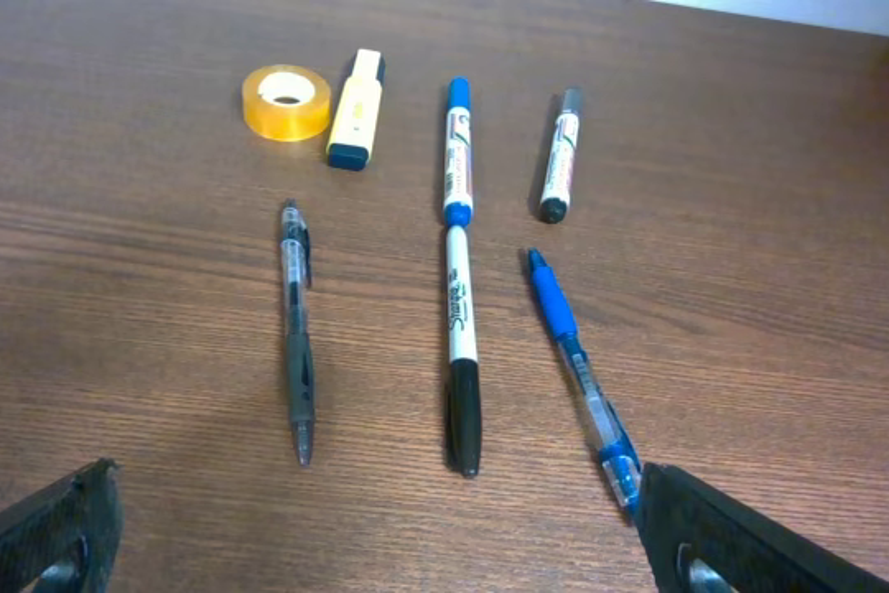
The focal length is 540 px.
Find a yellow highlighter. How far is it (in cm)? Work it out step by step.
Pixel: (349, 147)
Opposite edges: (337, 104), (377, 114)
Apparent size = sqrt((377 - 337)^2 + (114 - 104)^2) = 41 px
Actual size ≈ 2.6 cm
Depth = focal length * actual size / apparent size = 540 * 2.6 / 41 = 34.2 cm
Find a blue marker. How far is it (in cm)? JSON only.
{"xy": [460, 139], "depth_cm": 32.7}
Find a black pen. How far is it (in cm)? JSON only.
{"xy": [295, 246], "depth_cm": 26.8}
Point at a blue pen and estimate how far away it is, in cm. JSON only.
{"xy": [616, 455], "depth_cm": 21.8}
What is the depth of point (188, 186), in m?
0.294
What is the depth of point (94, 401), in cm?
21.3
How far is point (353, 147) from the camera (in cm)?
31.2
